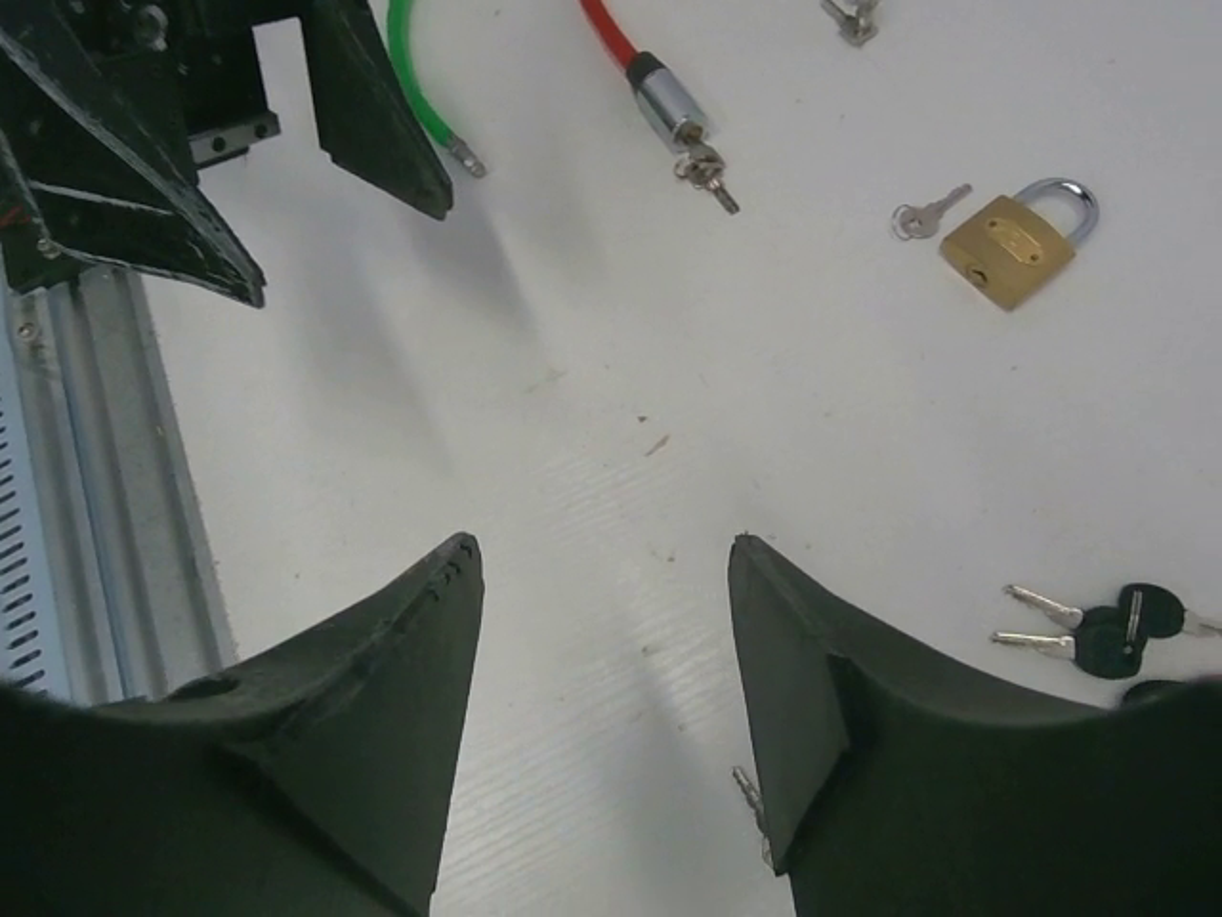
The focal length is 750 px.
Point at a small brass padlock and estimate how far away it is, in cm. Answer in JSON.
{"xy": [1007, 249], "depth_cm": 35.4}
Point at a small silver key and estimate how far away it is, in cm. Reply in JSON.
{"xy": [909, 220], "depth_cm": 38.4}
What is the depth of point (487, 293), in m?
0.410
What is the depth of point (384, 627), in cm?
9.4
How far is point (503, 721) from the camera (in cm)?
33.6
